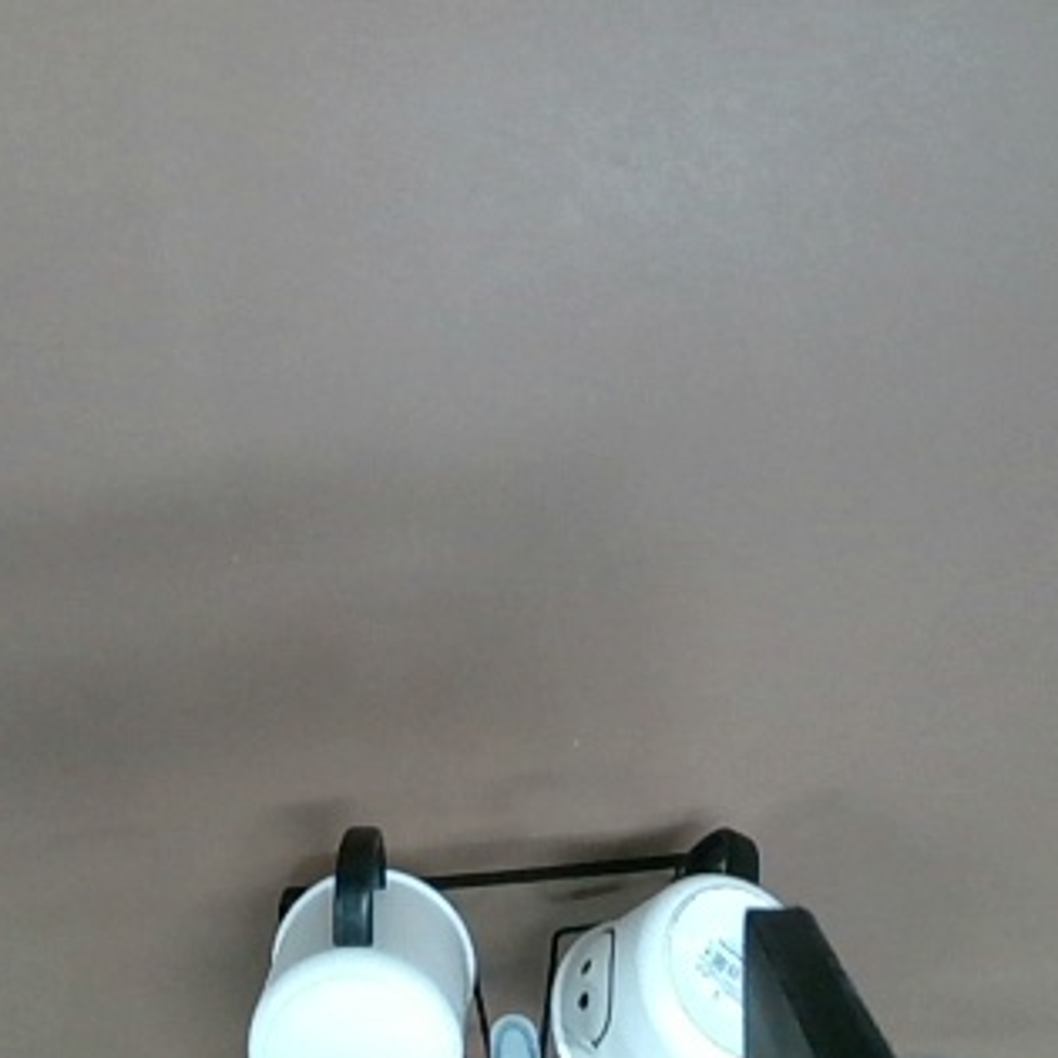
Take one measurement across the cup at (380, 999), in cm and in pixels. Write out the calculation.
Real span ~ 8.2 cm
Endpoints: (273, 970), (464, 1023)
Span in the image = sqrt((464 - 273)**2 + (1023 - 970)**2) = 198 px
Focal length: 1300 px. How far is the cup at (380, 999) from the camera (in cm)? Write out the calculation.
Distance = focal length * real span / span in the image = 1300 * 8.2 / 198 = 53.8 cm
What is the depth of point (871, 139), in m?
0.609
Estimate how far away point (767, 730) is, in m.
0.649
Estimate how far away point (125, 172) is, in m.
0.616
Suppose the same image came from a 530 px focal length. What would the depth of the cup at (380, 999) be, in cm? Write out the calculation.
Distance = focal length * real span / span in the image = 530 * 8.2 / 198 = 21.9 cm
